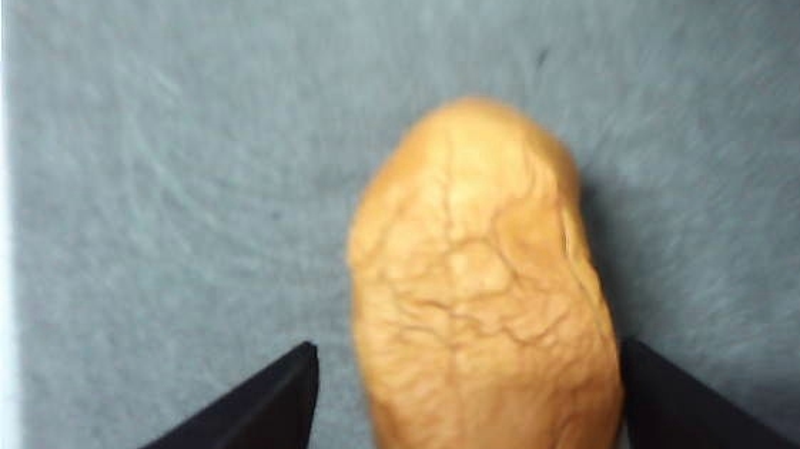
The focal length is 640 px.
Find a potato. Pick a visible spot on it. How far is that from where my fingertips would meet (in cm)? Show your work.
Where the fingertips would meet: pixel (472, 362), depth ≈ 12.3 cm
Potato: pixel (485, 324), depth ≈ 10.8 cm
Forward = object depth - fingertip depth = 10.8 - 12.3 = -1.5 cm
Right of the fingertips ≈ 0.2 cm
Down from the fingertips ≈ -1.0 cm
Distance = √(forward² + right² + down²) = √((-1.5)² + 0.2² + (-1.0)²) = 1.8 cm
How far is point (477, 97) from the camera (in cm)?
16.6
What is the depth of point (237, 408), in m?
0.094
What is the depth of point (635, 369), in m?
0.110
